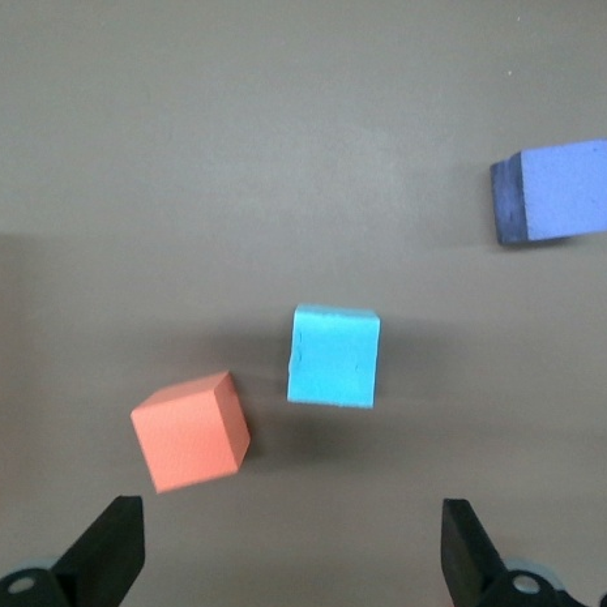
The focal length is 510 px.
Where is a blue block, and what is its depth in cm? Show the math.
Position in the image: (332, 366)
Endpoints: (291, 352), (376, 359)
Span in pixels = √((376 - 291)² + (359 - 352)²) = 85 px
Actual span ≈ 5.7 cm
Distance = focal length · actual span / span in pixels = 510 · 5.7 / 85 = 34.2 cm
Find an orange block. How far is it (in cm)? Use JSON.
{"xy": [189, 427], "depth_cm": 34.3}
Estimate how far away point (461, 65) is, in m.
0.371
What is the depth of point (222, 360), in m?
0.398
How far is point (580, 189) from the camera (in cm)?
32.5
